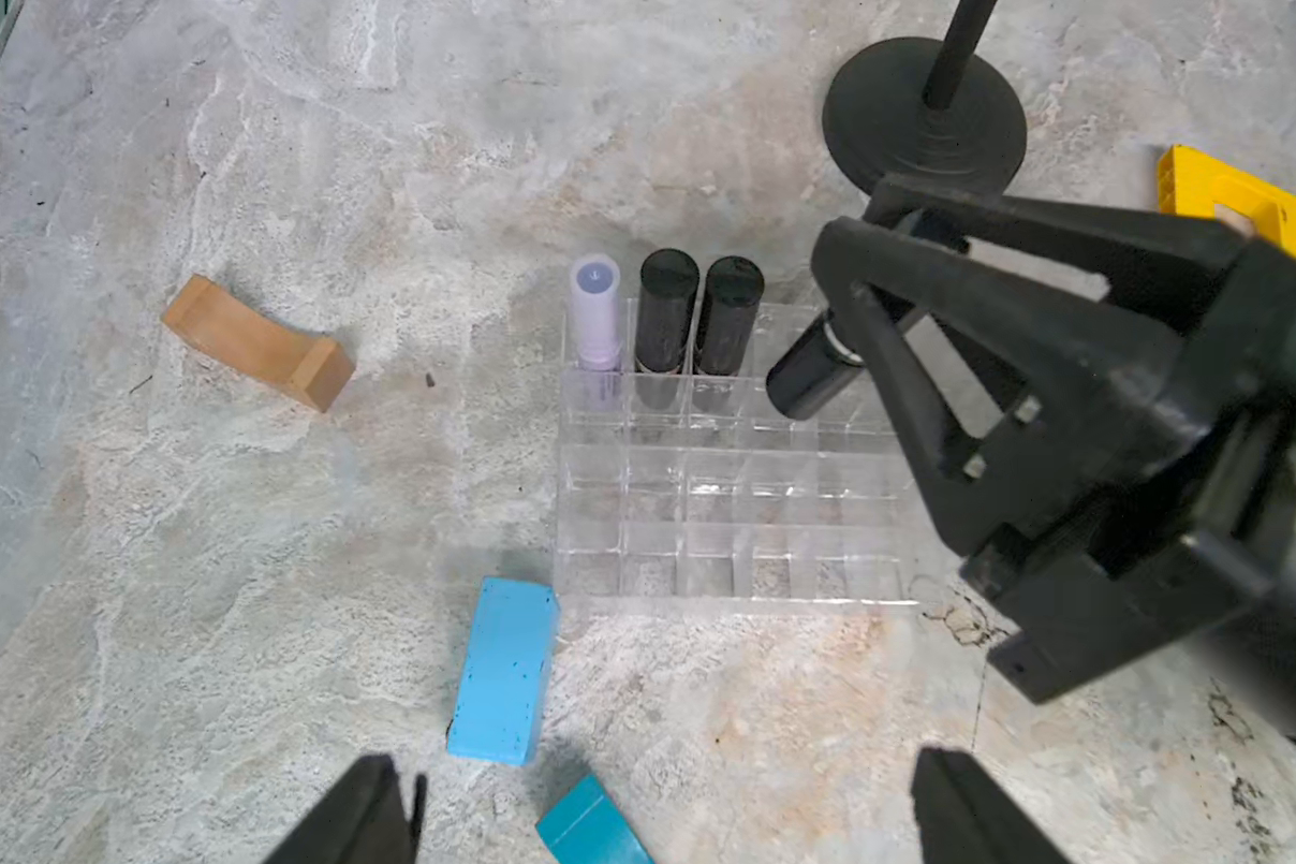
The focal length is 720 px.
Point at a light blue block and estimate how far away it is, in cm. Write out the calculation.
Position in the image: (494, 731)
Edges: (464, 663), (548, 680)
Apparent size = √((548 − 464)² + (680 − 663)²) = 86 px
Real size ≈ 3.0 cm
Depth = focal length × real size / apparent size = 720 × 3.0 / 86 = 25.1 cm
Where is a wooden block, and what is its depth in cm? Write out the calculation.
Position in the image: (293, 360)
Edges: (174, 300), (343, 383)
Apparent size = √((343 − 174)² + (383 − 300)²) = 188 px
Real size ≈ 8.1 cm
Depth = focal length × real size / apparent size = 720 × 8.1 / 188 = 31.0 cm
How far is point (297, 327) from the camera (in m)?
0.340
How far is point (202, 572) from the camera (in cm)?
29.3
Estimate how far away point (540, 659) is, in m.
0.258
